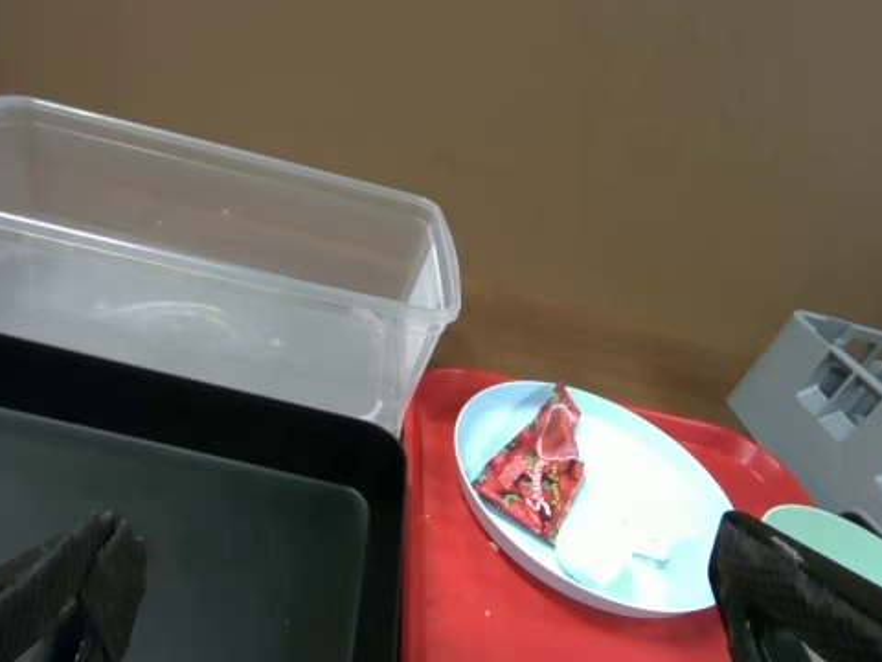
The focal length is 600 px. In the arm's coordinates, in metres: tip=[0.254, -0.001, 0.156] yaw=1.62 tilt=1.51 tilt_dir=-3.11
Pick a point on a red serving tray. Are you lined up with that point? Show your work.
Red serving tray: pixel (482, 613)
Spot straight below the gripper: below the image
Gap right in the image ≈ 0.077 m
Gap up in the image ≈ 0.113 m
Image right, in the arm's axes = (cos(yaw), sin(yaw)) = (cos(1.62), sin(1.62)) = (-0.049, 0.999)
Image up, in the arm's axes = (-sin(yaw), cos(yaw)) = (-0.999, -0.049)
Move = gap right × image right + gap up × image up = 0.077 × (-0.049, 0.999) + 0.113 × (-0.999, -0.049) = (-0.117, 0.071) m
Target = tip + move = (0.254, -0.001) + (-0.117, 0.071) = (0.137, 0.070) m
Length of the move = √((-0.117)² + 0.071²) = 0.137 m
Lined up (within 0.02 m)? 0.137 ≥ 0.02, so no
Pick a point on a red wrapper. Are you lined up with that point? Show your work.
Red wrapper: pixel (530, 479)
Spot straight below the gripper: below the image
Gap right in the image ≈ 0.110 m
Gap up in the image ≈ 0.204 m
Image right, in the arm's axes = (cos(yaw), sin(yaw)) = (cos(1.62), sin(1.62)) = (-0.049, 0.999)
Image up, in the arm's axes = (-sin(yaw), cos(yaw)) = (-0.999, -0.049)
Move = gap right × image right + gap up × image up = 0.110 × (-0.049, 0.999) + 0.204 × (-0.999, -0.049) = (-0.209, 0.100) m
Target = tip + move = (0.254, -0.001) + (-0.209, 0.100) = (0.045, 0.099) m
Length of the move = √((-0.209)² + 0.100²) = 0.232 m
Lined up (within 0.02 m)? 0.232 ≥ 0.02, so no
